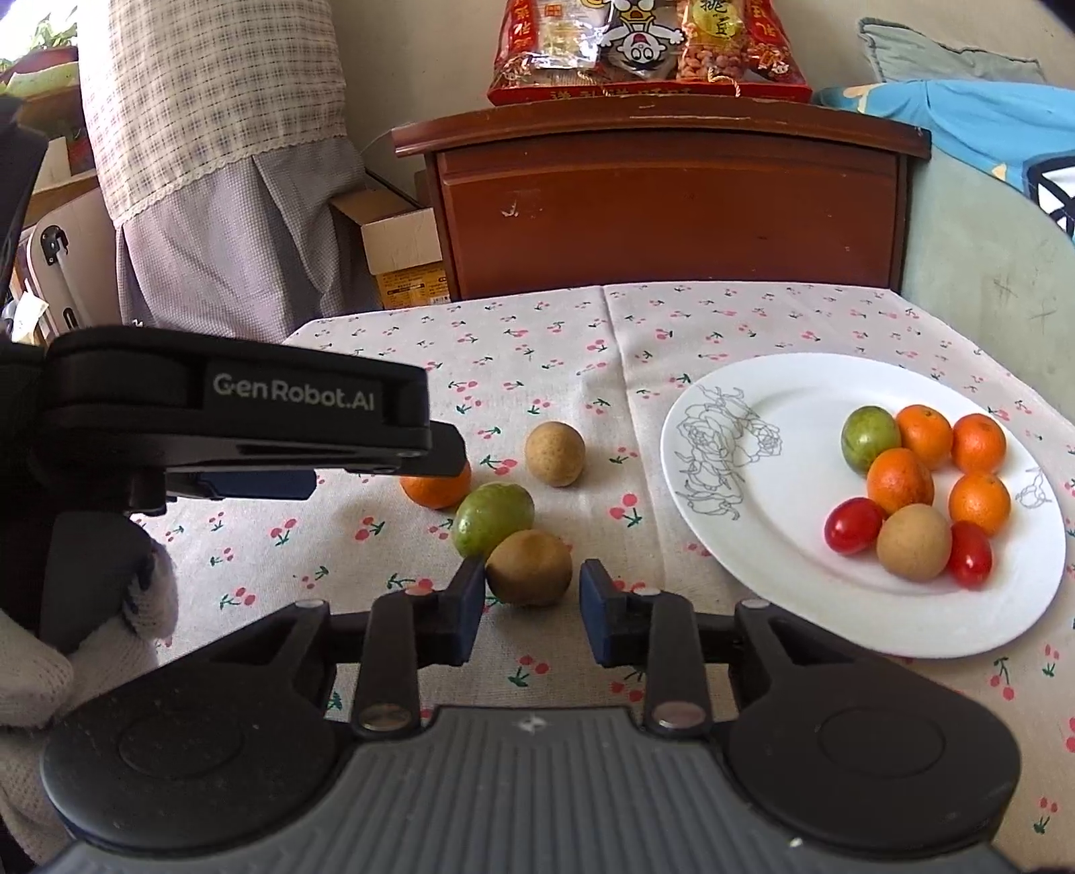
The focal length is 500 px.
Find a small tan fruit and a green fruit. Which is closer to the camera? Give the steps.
Small tan fruit: pixel (554, 444), depth ≈ 20.9 cm
Green fruit: pixel (494, 511), depth ≈ 18.1 cm
Compare the depths: 18.1 < 20.9
Answer: green fruit
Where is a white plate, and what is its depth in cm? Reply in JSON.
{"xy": [756, 429], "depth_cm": 22.5}
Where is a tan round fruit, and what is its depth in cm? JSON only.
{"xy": [916, 535], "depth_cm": 13.1}
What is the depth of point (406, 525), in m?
0.211
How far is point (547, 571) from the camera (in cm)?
14.5
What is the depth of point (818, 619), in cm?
12.7
